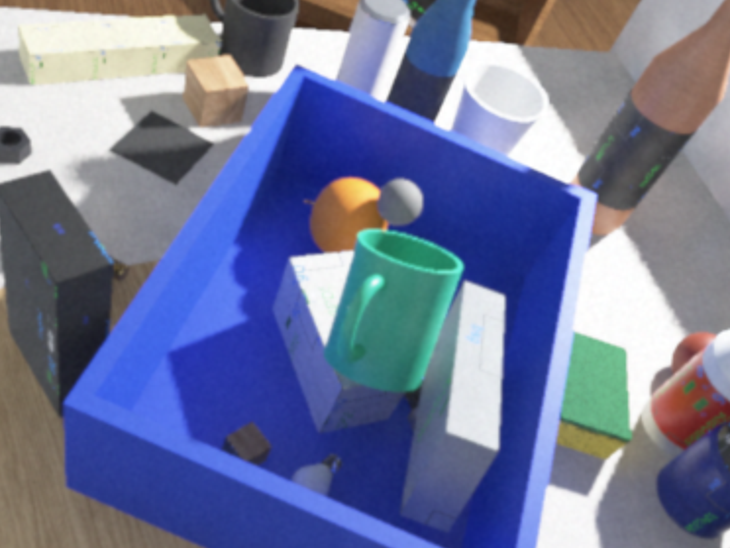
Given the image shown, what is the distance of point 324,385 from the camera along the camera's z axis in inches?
23.86

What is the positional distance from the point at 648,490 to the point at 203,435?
0.391 metres

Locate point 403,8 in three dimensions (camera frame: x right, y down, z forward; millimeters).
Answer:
(38, -268, 818)

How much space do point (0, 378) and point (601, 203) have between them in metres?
0.618

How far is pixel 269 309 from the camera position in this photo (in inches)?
27.33

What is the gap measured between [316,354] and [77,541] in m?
0.217

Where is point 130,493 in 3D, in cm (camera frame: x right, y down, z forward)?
(-15.8, 14.8, 52.2)

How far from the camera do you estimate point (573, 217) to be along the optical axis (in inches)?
28.50

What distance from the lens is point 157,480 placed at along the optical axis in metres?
0.494

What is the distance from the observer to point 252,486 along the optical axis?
46.1 centimetres

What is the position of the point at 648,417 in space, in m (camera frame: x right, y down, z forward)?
(0.262, 0.133, 0.735)

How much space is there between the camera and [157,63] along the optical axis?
0.842 metres

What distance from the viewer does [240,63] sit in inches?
34.82

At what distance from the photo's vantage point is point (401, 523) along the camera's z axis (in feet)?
1.973

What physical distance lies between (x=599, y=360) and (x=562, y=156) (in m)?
0.334

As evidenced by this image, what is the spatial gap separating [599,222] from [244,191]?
416 mm

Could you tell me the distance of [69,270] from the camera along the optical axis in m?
0.464
